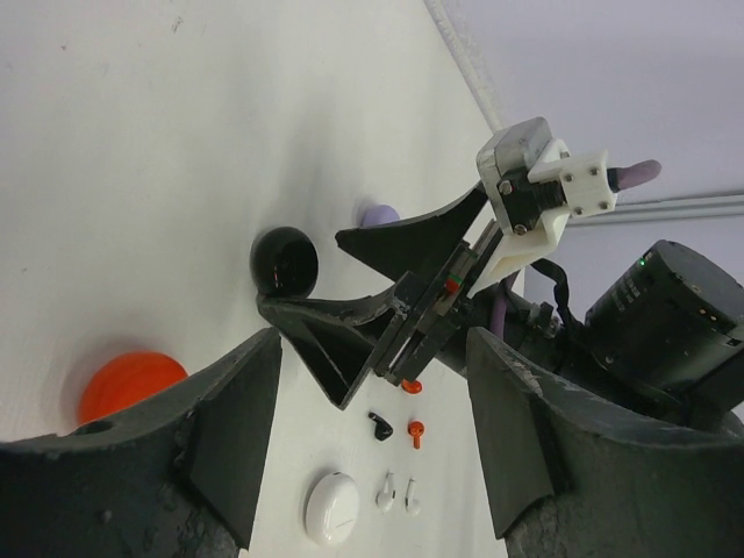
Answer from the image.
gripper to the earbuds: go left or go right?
right
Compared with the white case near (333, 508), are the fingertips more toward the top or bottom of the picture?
top
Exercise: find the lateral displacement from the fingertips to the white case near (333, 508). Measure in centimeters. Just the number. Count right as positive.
-3.0
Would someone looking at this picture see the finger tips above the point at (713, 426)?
yes
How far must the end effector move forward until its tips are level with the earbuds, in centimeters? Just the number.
8.7
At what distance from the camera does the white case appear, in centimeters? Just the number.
31.0
